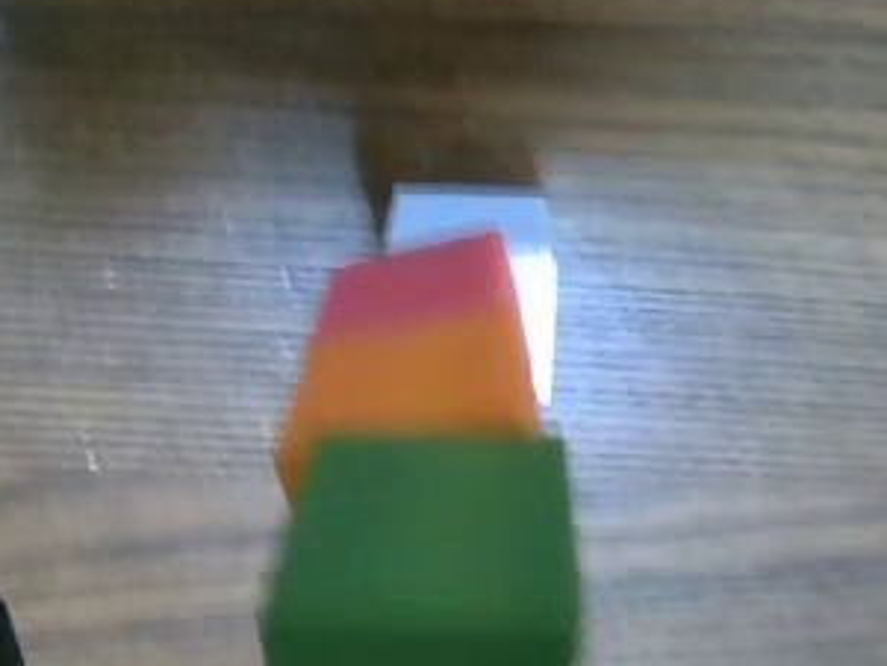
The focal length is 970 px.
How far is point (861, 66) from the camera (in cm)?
15.6
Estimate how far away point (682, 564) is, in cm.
20.5
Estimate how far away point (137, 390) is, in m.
0.184
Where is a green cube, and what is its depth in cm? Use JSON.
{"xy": [416, 629], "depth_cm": 7.6}
